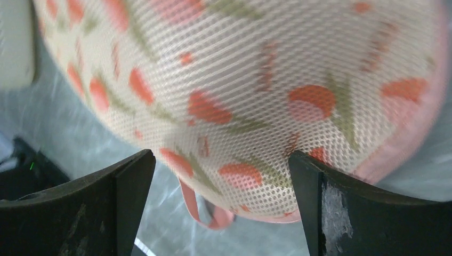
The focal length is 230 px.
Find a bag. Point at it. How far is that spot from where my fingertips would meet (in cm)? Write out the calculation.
Where the fingertips would meet: pixel (221, 156), depth ≈ 14.9 cm
Bag: pixel (229, 82), depth ≈ 11.8 cm
Ahead = object depth - fingertip depth = 11.8 - 14.9 = -3.1 cm
Right of the fingertips ≈ 0.6 cm
Down from the fingertips ≈ -4.1 cm
Total distance = √(ahead² + right² + down²) = √((-3.1)² + 0.6² + (-4.1)²) = 5.2 cm
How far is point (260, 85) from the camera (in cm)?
11.7
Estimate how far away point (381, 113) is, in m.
0.111
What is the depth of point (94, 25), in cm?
14.2
